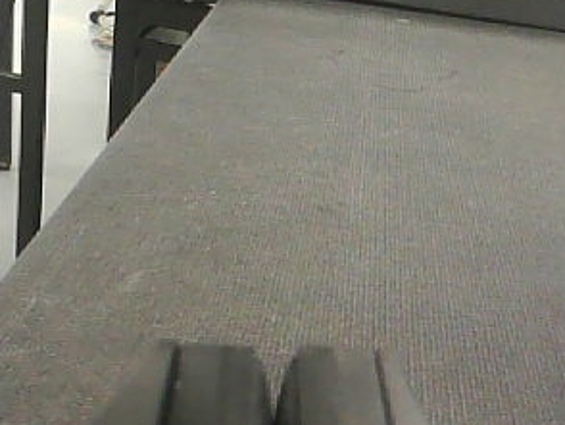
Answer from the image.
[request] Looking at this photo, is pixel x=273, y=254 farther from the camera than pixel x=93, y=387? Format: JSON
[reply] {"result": true}
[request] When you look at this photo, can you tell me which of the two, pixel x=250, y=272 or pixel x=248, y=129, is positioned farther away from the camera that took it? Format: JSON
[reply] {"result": "pixel x=248, y=129"}
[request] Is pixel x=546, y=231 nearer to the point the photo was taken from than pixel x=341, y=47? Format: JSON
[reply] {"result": true}
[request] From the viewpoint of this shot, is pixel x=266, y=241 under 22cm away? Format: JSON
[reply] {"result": false}
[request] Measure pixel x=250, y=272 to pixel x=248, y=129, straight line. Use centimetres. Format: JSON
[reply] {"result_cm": 19.2}
